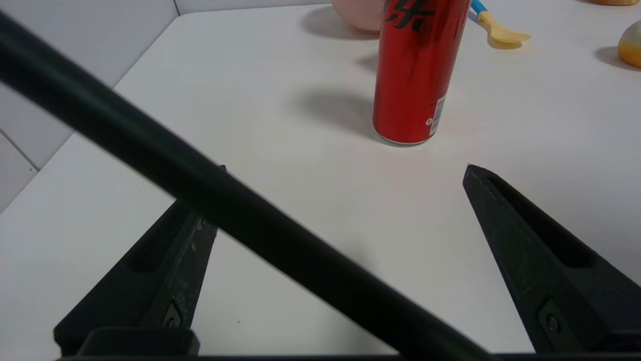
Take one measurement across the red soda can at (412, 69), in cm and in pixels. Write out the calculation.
Actual span ~ 5.3 cm
Endpoints: (378, 66), (451, 73)
Span in pixels = sqrt((451 - 378)**2 + (73 - 66)**2) = 73 px
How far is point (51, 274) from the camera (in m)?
0.205
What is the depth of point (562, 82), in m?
0.327
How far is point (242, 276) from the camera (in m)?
0.195
